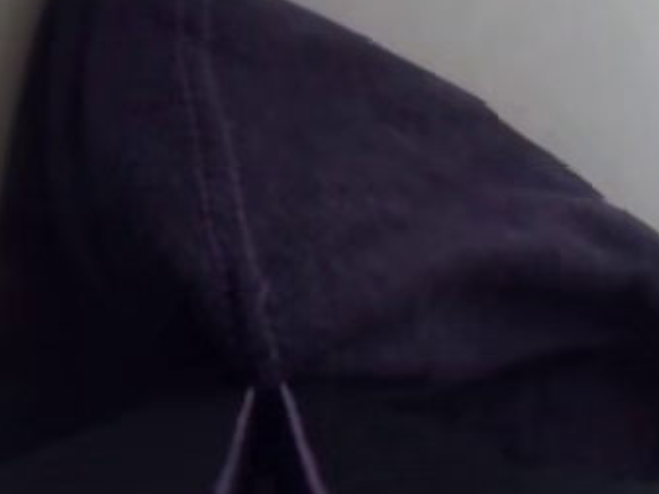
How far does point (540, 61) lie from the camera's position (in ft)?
0.909

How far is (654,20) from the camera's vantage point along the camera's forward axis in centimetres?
37.2

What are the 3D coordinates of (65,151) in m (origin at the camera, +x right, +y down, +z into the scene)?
(-0.057, -0.020, 0.137)

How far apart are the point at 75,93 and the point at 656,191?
13.82 inches

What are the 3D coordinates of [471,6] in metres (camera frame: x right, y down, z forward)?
(0.055, -0.090, 0.242)

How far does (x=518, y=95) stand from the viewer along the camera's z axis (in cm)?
25.9

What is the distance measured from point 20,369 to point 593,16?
304 millimetres

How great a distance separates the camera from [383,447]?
0.071 metres

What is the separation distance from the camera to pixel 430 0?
0.225 meters

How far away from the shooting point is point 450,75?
21.9 cm

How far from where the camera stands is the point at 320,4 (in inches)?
7.40

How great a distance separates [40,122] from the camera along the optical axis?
13.5cm

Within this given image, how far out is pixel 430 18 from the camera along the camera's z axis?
22.4 centimetres

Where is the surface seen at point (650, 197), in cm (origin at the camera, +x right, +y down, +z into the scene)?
(19.2, -2.7, 37.2)
